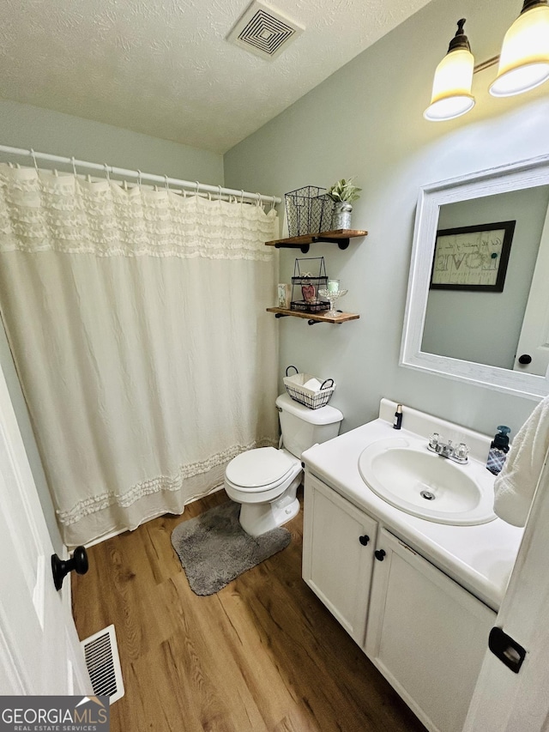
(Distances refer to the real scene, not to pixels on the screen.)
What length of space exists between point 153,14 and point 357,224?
1.08m

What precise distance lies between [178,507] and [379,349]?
154cm

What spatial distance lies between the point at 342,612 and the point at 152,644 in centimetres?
80

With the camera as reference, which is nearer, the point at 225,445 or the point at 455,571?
the point at 455,571

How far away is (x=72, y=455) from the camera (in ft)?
5.12

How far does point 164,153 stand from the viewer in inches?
80.3

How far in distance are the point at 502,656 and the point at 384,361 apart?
1095 millimetres

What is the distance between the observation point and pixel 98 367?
153cm

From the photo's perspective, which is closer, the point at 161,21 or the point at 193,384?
the point at 161,21

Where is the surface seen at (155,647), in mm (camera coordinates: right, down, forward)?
(-490, 1161, 1237)

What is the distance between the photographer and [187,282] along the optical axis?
67.7 inches

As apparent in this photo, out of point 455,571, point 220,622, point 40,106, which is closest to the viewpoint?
point 455,571

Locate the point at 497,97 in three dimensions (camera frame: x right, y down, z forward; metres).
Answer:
(0.69, -0.83, 0.93)

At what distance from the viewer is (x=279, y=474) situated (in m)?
1.64

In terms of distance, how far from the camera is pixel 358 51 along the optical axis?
128 centimetres

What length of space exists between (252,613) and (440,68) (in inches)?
84.5

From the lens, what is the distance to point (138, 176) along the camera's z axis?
1463mm

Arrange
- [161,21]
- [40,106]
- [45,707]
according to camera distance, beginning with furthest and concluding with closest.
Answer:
[40,106]
[161,21]
[45,707]

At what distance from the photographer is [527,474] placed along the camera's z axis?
0.63 meters

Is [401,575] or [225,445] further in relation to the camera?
[225,445]

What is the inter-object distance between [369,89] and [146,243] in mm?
1233

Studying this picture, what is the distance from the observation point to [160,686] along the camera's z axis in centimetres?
112

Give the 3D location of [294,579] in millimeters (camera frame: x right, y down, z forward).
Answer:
(100, 1063, 1492)
